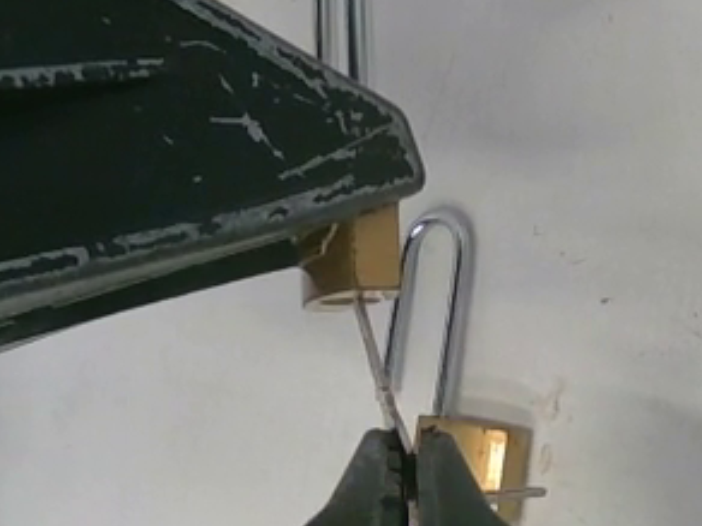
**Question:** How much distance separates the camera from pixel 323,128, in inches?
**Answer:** 5.0 inches

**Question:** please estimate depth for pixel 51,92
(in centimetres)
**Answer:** 11.4 centimetres

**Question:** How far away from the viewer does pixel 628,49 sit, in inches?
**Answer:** 8.4 inches

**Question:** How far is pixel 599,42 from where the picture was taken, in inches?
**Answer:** 8.7 inches

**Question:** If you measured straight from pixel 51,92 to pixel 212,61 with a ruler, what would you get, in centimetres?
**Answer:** 2.1 centimetres

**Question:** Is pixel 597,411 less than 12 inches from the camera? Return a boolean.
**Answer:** True

